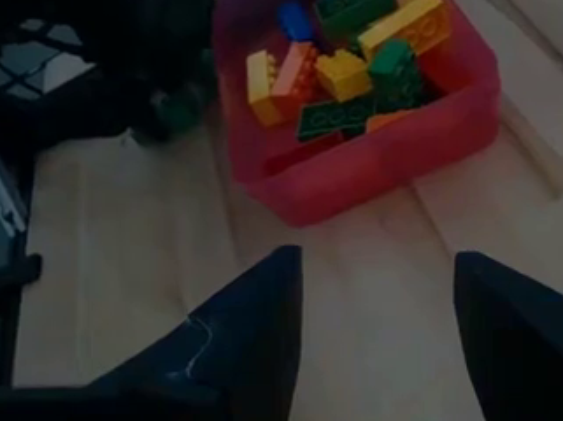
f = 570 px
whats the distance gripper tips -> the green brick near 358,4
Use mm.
393 mm.
